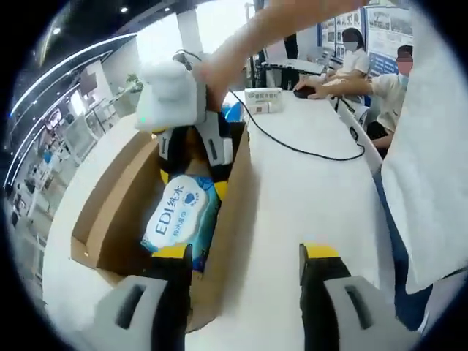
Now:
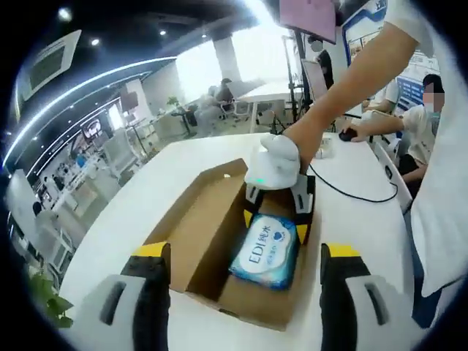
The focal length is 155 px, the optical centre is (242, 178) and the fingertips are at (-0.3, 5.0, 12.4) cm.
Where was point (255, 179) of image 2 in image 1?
[140, 122]
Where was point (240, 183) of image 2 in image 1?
[158, 142]
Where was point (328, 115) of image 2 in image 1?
[250, 45]
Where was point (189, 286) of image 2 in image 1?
[99, 262]
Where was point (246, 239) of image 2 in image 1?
[158, 206]
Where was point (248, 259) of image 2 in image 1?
[155, 229]
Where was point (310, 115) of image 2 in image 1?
[227, 44]
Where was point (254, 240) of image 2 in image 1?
[164, 205]
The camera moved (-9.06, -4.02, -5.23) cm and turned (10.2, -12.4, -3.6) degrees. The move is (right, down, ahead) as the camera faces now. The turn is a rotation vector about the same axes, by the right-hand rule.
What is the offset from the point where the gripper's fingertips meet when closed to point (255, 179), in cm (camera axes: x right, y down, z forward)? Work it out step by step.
Match in image 1: (140, 122)
Lens distortion: too large to triangulate
Estimated depth: about 20.8 cm
Right of the camera = (x - centre x) * depth / focal length = (255 - 242) * 20.8 / 155 = 1.7 cm
Down from the camera = (y - centre y) * depth / focal length = (179 - 178) * 20.8 / 155 = 0.1 cm
Offset = (right, down, depth) - fingertips = (1.7, 0.1, 20.8) - (-0.3, 5.0, 12.4) = (2.0, -4.9, 8.4) cm
Between the fingers? no
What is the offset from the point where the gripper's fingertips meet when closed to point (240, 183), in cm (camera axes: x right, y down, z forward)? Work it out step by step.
Match in image 1: (158, 142)
Lens distortion: too large to triangulate
Estimated depth: about 34.3 cm
Right of the camera = (x - centre x) * depth / focal length = (240 - 242) * 34.3 / 155 = -0.4 cm
Down from the camera = (y - centre y) * depth / focal length = (183 - 178) * 34.3 / 155 = 1.1 cm
Offset = (right, down, depth) - fingertips = (-0.4, 1.1, 34.3) - (-0.3, 5.0, 12.4) = (-0.1, -3.9, 21.9) cm
Between the fingers? no
